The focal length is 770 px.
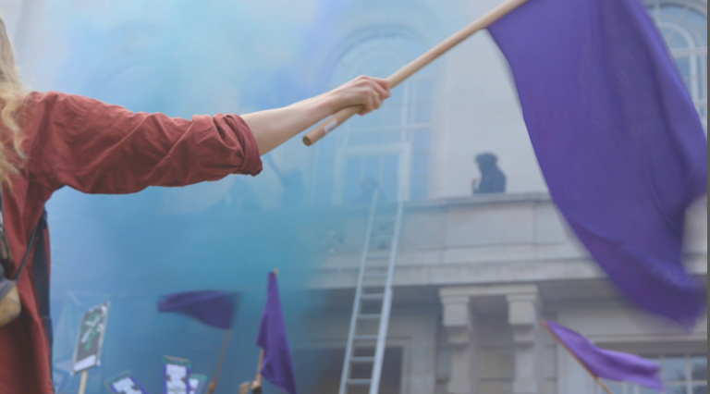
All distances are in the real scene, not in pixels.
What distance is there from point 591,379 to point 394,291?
197 centimetres

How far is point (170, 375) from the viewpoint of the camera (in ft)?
18.8

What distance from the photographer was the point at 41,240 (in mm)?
1107

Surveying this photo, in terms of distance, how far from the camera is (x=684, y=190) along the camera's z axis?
2014 millimetres

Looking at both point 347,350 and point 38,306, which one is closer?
point 38,306

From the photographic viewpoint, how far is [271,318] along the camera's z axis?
6078 millimetres

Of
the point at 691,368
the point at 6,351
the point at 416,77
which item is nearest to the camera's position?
the point at 6,351

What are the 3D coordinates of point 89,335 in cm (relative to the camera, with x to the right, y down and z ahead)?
(-205, 107, 595)

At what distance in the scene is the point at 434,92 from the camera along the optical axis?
28.3ft

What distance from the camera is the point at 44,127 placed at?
1.11m

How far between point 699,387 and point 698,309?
17.6 feet

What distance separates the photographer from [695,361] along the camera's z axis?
22.7 ft

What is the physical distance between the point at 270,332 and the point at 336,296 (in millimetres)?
1914

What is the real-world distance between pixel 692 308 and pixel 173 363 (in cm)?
450

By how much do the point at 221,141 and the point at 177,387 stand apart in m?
4.94

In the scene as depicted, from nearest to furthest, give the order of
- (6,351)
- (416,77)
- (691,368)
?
(6,351), (691,368), (416,77)

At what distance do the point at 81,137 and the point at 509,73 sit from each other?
1.56m

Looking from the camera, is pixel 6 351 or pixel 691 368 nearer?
pixel 6 351

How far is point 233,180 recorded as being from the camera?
8.78m

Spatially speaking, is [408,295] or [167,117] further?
[408,295]

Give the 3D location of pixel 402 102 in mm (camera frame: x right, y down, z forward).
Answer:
(556, -1107, 9008)

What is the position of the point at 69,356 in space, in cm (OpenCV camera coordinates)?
(-299, 167, 809)

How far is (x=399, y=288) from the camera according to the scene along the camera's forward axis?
744 cm
